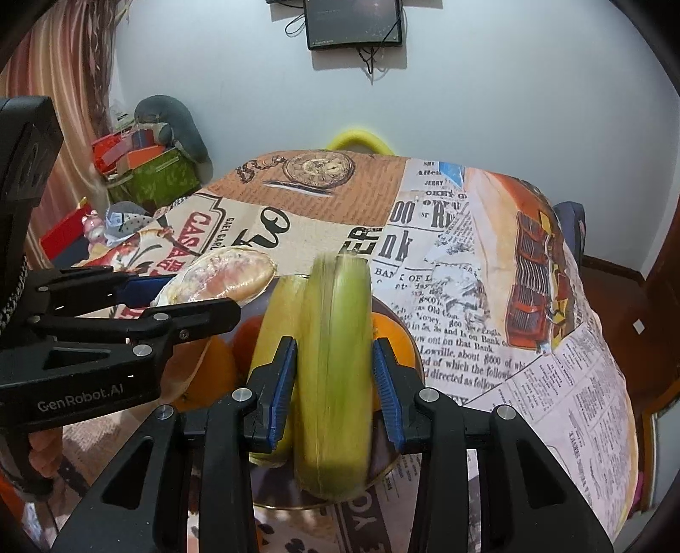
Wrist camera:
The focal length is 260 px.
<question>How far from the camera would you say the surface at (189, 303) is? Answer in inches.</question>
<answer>about 4.4 in</answer>
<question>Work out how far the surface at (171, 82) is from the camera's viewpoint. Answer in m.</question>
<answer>about 1.008 m</answer>
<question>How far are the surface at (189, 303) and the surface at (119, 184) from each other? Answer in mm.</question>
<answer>about 1571 mm</answer>
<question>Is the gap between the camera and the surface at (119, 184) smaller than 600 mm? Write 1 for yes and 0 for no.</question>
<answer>0</answer>
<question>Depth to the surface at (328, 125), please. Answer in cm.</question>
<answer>about 107.6 cm</answer>
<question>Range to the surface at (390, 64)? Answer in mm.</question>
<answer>about 802 mm</answer>
